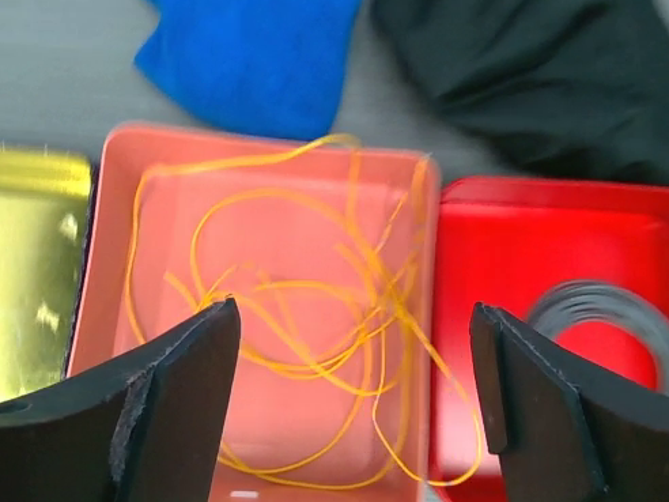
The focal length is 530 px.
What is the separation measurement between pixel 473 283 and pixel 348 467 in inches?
5.51

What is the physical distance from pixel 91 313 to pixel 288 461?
14.2cm

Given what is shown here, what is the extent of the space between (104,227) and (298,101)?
140mm

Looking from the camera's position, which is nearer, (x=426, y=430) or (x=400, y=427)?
(x=426, y=430)

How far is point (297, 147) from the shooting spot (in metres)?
0.296

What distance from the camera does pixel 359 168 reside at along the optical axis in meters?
0.322

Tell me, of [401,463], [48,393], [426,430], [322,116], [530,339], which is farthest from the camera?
[322,116]

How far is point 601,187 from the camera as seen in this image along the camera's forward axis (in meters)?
0.302

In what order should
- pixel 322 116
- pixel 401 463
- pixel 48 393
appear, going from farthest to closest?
pixel 322 116, pixel 401 463, pixel 48 393

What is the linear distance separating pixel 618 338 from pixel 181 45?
0.337m

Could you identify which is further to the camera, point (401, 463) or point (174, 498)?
point (401, 463)

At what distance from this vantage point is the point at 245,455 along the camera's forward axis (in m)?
0.321

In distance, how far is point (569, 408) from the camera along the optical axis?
8.3 centimetres

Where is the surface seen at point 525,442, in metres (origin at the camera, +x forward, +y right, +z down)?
(0.107, 0.039, 0.040)

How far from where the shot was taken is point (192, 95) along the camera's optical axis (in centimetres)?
34.0

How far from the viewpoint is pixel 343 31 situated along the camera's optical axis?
0.347 metres

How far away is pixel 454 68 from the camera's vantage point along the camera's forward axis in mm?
297

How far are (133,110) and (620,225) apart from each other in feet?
1.114

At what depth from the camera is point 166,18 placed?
1.081 ft

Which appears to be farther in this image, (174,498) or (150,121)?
(150,121)

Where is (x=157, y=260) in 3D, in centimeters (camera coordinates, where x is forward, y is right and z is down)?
(33.9, -11.0, 0.6)

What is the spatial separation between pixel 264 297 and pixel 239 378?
0.052 meters

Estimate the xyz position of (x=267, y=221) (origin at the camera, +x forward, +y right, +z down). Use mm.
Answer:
(348, -43, -19)
